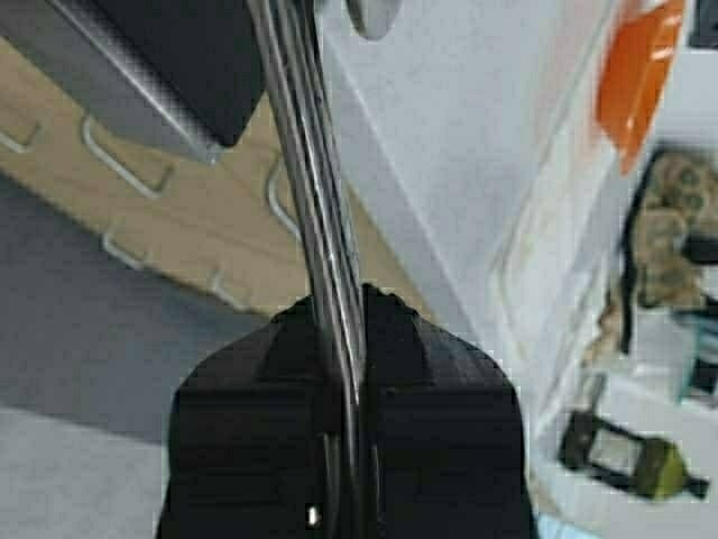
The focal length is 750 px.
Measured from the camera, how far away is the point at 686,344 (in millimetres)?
1486

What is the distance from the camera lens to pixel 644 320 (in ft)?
4.92

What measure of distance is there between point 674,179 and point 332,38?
1311 mm

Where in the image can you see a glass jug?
(634, 458)

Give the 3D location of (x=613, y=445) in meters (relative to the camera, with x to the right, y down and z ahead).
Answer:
(0.511, 0.304, 1.490)

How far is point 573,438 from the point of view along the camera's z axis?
1518 mm

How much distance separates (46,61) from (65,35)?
0.03 m

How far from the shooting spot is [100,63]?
0.19 m

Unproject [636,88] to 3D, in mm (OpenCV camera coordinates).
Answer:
(254, -189, 677)

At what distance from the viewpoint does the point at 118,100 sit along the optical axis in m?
0.22

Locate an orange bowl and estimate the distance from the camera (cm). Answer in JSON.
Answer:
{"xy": [637, 73], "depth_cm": 67.6}

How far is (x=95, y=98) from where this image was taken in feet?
0.74

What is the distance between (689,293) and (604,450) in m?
0.36

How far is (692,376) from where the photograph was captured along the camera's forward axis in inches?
57.88

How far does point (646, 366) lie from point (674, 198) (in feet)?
1.11

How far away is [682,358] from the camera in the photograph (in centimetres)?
147.8
